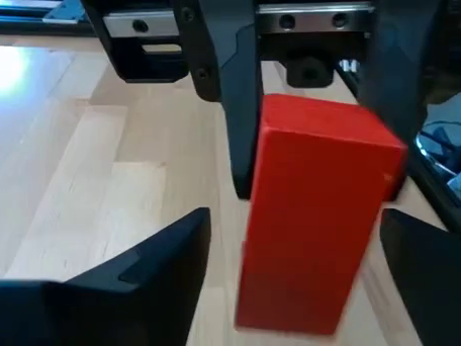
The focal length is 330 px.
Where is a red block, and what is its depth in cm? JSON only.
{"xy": [330, 152], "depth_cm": 7.4}
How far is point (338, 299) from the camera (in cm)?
9.4
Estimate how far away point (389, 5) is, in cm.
9.3
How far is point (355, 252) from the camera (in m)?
0.086
